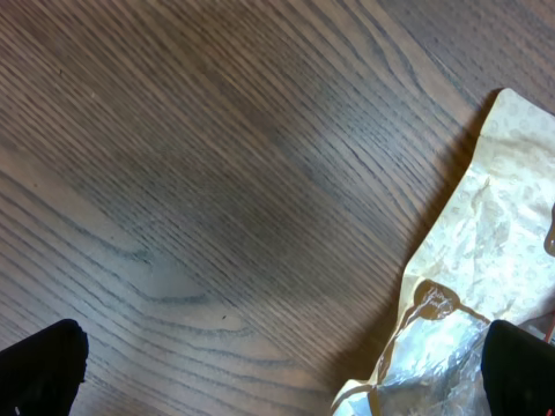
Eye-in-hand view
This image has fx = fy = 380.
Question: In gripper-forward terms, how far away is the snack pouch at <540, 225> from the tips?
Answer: 3.1 inches

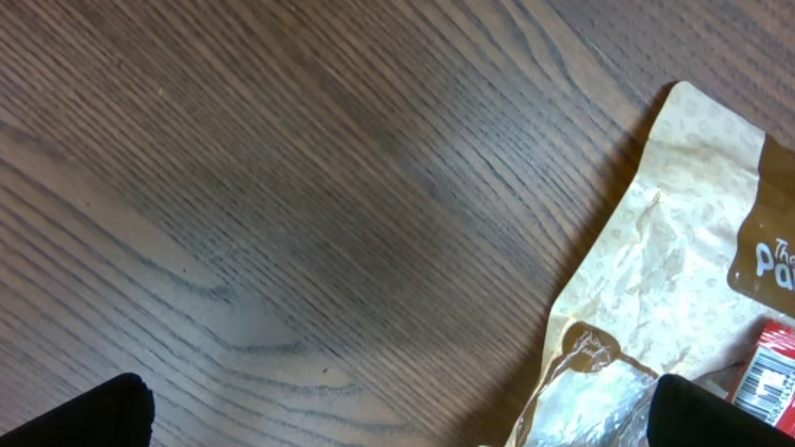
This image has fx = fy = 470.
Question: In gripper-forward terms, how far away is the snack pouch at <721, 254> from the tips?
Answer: 3.1 inches

